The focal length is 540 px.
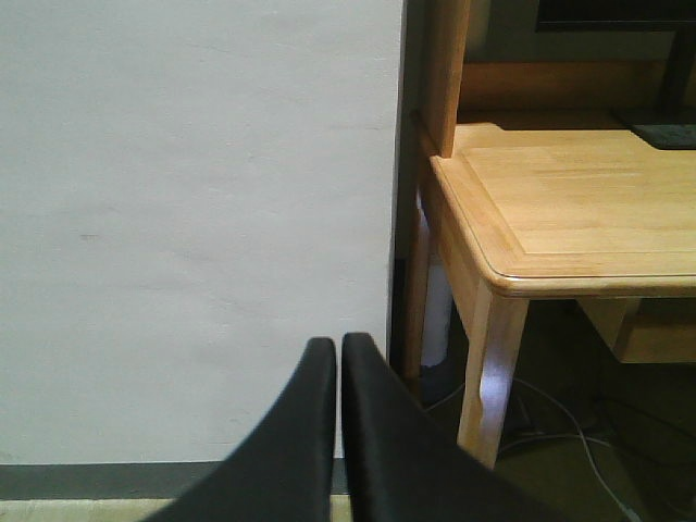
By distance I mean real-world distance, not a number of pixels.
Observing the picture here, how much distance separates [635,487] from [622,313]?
657 millimetres

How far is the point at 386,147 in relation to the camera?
71.2cm

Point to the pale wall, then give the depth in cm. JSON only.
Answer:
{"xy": [196, 218], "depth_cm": 79.9}

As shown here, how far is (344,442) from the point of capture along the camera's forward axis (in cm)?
12.0

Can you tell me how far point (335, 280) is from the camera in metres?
0.78

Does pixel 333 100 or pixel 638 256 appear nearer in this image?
pixel 638 256

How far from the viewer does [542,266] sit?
49.4cm

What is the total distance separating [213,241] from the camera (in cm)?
82.1

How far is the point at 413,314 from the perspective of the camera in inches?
38.11

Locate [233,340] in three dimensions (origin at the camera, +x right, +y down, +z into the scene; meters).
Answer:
(-0.175, 0.174, 0.921)

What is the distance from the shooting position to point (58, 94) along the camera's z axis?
701 millimetres

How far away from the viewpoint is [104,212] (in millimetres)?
790

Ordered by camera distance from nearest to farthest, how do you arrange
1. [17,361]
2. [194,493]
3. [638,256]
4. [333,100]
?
[194,493], [638,256], [333,100], [17,361]

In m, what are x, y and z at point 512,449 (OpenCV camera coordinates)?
(0.344, 0.410, 1.058)

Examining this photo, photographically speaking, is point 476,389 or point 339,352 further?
point 476,389

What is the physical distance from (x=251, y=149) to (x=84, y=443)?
0.70 metres

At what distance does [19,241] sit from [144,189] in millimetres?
217

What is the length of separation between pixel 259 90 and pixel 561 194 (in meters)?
0.40
